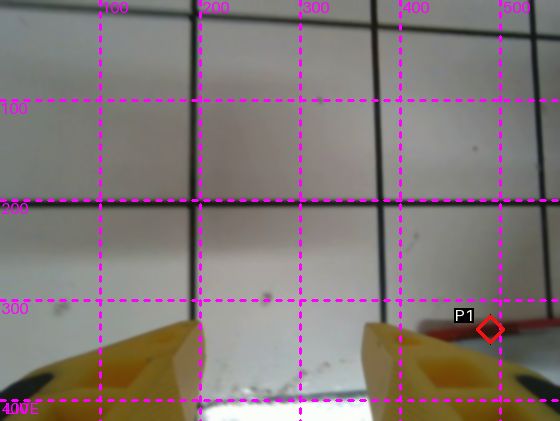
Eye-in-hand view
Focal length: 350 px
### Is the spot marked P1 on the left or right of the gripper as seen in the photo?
Right

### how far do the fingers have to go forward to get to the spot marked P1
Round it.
About 7 centimetres

